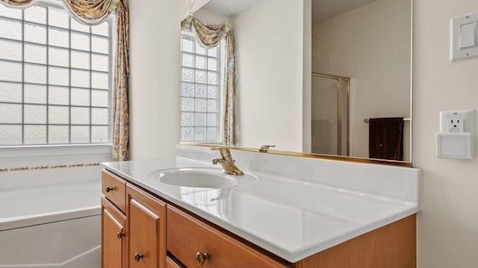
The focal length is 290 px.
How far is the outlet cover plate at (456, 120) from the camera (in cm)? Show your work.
Edges: (439, 121), (473, 121)
Real span ≈ 8.9 cm
Apparent span = 473 − 439 = 34 px
Depth = focal length × real span / apparent span = 290 × 8.9 / 34 = 75.9 cm
